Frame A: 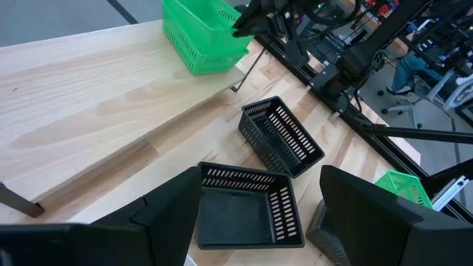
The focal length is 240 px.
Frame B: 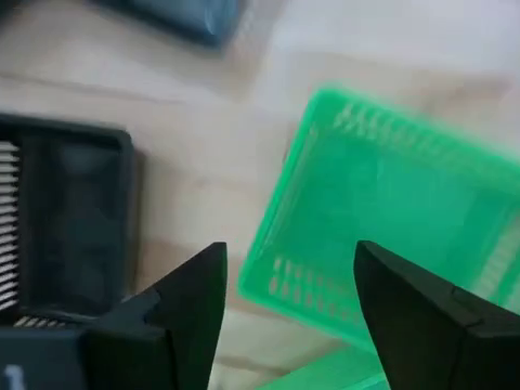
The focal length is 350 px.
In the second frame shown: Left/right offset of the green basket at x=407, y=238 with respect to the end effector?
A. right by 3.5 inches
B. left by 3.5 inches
A
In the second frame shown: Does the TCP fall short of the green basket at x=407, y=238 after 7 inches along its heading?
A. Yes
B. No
B
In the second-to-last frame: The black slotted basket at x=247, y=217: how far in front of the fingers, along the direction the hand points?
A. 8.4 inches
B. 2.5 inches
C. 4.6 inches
A
